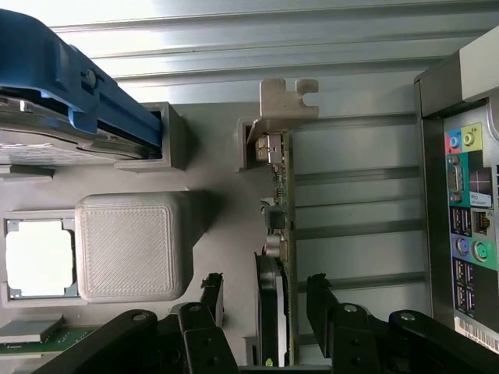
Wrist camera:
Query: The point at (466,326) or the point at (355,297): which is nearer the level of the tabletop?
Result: It's the point at (355,297).
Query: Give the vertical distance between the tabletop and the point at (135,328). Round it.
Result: It's 5 inches up.
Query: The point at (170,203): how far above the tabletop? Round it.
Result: It's 6 inches up.
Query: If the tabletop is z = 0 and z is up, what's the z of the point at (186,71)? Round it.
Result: Its height is 0 inches.
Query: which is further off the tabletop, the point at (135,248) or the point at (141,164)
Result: The point at (135,248) is higher.
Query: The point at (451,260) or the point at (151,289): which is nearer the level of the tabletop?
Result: The point at (451,260) is lower.
